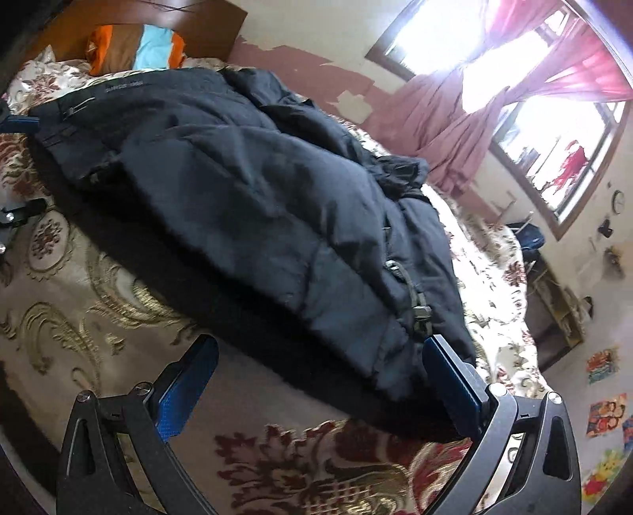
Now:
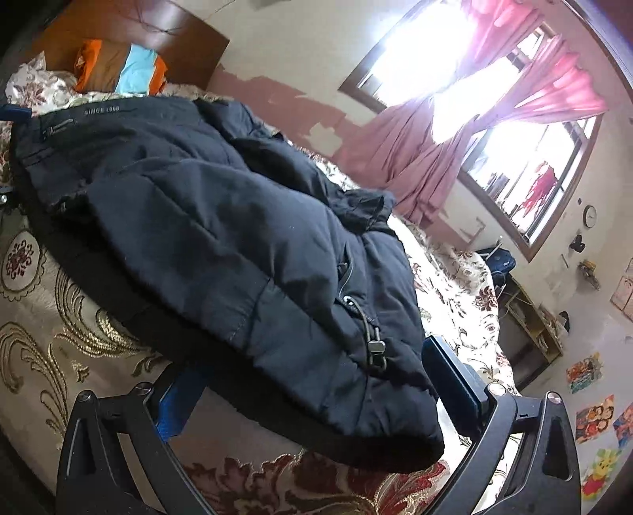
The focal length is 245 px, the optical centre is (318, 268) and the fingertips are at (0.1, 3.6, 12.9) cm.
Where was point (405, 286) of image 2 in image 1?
[443, 253]
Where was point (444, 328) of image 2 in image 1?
[476, 299]
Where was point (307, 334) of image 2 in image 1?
[359, 297]
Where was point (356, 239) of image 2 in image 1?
[394, 205]
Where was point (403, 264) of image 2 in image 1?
[440, 232]
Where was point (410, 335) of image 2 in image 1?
[451, 302]
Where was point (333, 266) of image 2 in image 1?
[380, 229]
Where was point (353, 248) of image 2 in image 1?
[392, 213]
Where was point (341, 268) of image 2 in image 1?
[385, 232]
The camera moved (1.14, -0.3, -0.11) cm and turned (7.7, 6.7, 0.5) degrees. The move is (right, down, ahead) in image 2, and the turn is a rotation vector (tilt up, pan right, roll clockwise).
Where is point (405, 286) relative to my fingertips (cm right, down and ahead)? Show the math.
Match in image 1: (443, 253)
Lens distortion: small
Without the rotation = (443, 253) rotated by (-7.7, -6.7, -0.5) degrees = (409, 285)
Parallax in x = 409 − 405 = 4 px, too small to triangulate
Depth ≈ 24.1 cm
Right of the camera ≈ 9.0 cm
Down from the camera ≈ 1.8 cm
Offset = (right, down, depth) − fingertips = (9.0, 1.8, 24.1) − (0.1, 3.6, 12.9) = (8.9, -1.8, 11.2) cm
Between the fingers? no
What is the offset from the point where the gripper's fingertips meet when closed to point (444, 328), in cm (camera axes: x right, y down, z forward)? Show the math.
Match in image 1: (476, 299)
Lens distortion: too large to triangulate
Depth ≈ 29.7 cm
Right of the camera ≈ 17.3 cm
Down from the camera ≈ 8.2 cm
Offset = (right, down, depth) − fingertips = (17.3, 8.2, 29.7) − (0.1, 3.6, 12.9) = (17.2, 4.6, 16.8) cm
Between the fingers? no
